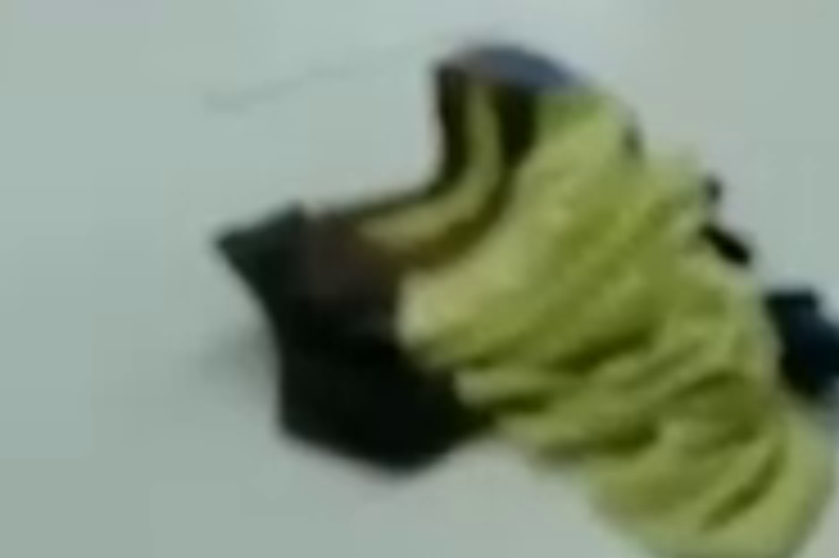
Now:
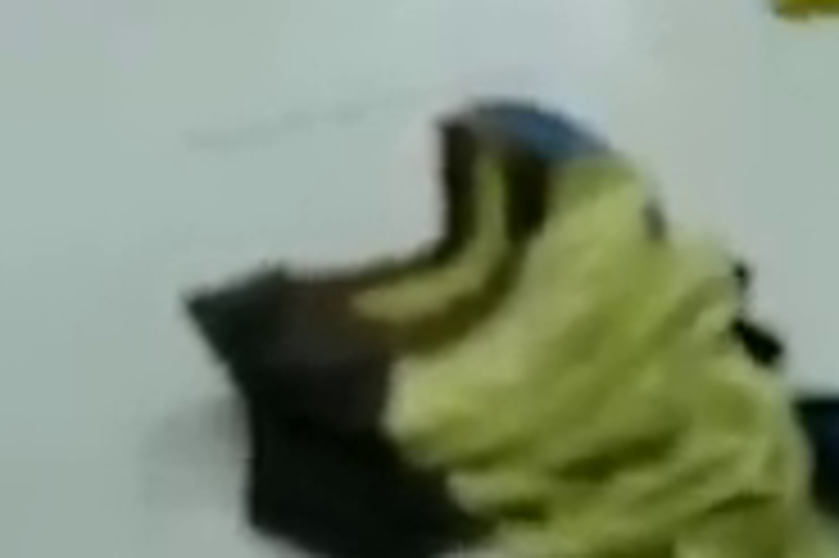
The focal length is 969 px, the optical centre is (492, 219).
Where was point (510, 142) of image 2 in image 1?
[498, 81]
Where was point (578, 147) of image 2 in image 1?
[560, 82]
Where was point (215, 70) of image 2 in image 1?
[222, 39]
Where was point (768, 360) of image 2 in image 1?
[739, 261]
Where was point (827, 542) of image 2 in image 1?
[797, 418]
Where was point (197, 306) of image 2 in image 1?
[225, 243]
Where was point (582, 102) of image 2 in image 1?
[566, 42]
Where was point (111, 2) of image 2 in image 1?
out of view
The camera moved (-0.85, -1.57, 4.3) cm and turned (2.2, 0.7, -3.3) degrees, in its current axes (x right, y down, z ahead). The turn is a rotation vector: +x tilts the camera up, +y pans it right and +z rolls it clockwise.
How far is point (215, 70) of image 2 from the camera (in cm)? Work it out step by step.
In image 1: (222, 39)
Lens distortion: too large to triangulate
Depth ≈ 71.5 cm
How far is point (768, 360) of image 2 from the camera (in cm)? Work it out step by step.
In image 1: (739, 261)
Lens distortion: too large to triangulate
Depth ≈ 37.9 cm
